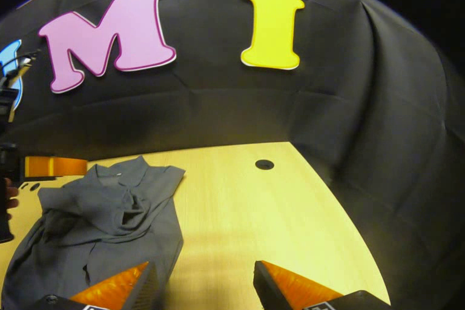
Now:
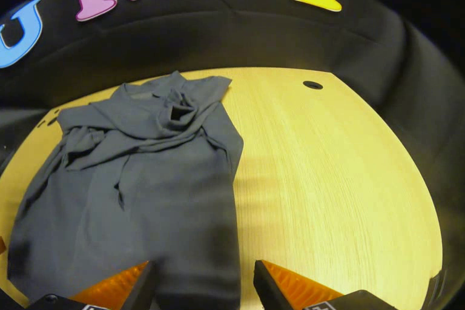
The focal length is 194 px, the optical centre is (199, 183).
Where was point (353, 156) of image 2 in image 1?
[288, 241]
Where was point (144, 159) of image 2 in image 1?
[106, 248]
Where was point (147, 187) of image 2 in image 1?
[107, 274]
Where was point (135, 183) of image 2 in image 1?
[99, 268]
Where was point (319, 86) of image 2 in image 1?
[271, 164]
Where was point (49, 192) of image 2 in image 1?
[33, 259]
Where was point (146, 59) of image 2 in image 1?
[114, 141]
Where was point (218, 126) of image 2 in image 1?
[164, 224]
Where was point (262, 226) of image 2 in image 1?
[191, 309]
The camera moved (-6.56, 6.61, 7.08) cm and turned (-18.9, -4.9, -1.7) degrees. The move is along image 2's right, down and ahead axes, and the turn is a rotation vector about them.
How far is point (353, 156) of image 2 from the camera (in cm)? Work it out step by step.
In image 1: (288, 241)
Lens distortion: too large to triangulate
Depth by eye ≈ 23.2 cm
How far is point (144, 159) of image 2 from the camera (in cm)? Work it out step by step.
In image 1: (106, 248)
Lens distortion: too large to triangulate
Depth by eye ≈ 28.6 cm
